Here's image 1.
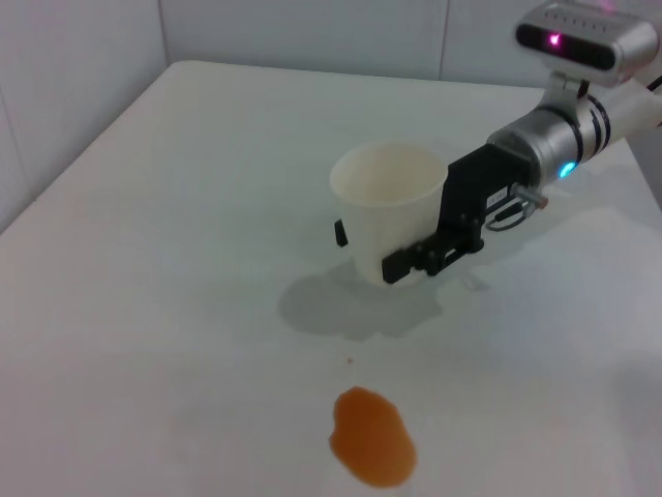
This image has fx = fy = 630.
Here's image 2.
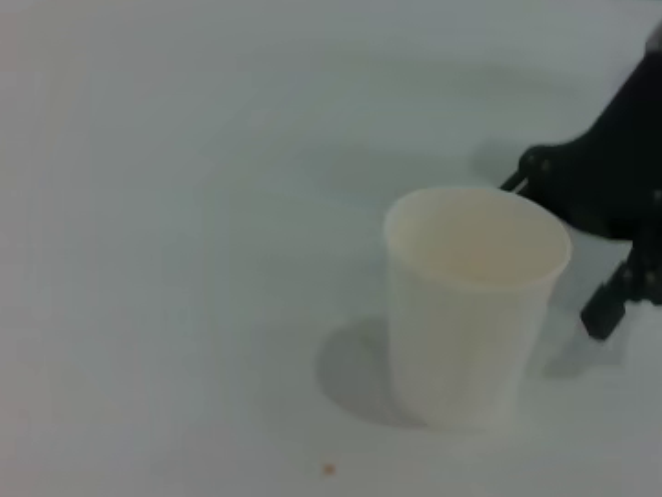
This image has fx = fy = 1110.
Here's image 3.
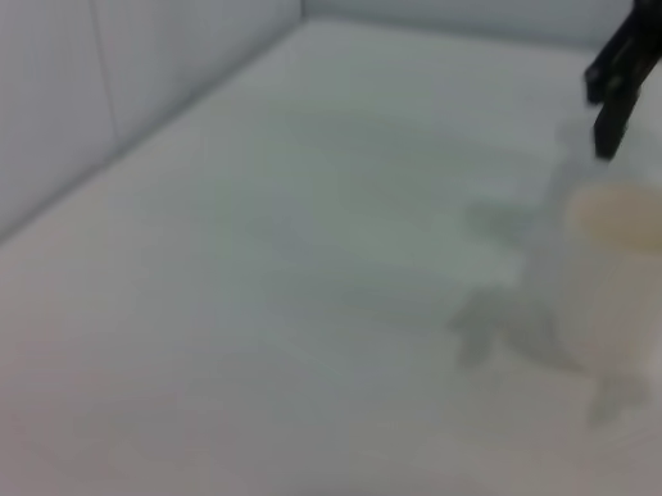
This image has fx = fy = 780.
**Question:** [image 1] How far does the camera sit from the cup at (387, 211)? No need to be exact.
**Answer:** 397 mm

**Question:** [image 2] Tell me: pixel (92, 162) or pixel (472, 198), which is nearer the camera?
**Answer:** pixel (472, 198)

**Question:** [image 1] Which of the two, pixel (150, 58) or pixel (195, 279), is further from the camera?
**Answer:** pixel (150, 58)

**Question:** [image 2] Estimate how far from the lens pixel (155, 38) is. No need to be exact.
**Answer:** 730 mm

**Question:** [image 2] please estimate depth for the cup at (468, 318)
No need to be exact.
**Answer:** 410 mm

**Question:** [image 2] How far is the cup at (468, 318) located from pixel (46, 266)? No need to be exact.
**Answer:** 216 mm

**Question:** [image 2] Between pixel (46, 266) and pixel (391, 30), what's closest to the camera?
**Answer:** pixel (46, 266)

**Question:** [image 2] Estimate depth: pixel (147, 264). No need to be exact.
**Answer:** 530 mm

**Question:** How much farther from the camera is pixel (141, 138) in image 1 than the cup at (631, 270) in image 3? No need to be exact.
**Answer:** 339 mm

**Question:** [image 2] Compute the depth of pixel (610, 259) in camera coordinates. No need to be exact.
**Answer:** 562 mm

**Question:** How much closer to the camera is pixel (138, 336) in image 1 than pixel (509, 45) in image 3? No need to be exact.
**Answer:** 365 mm

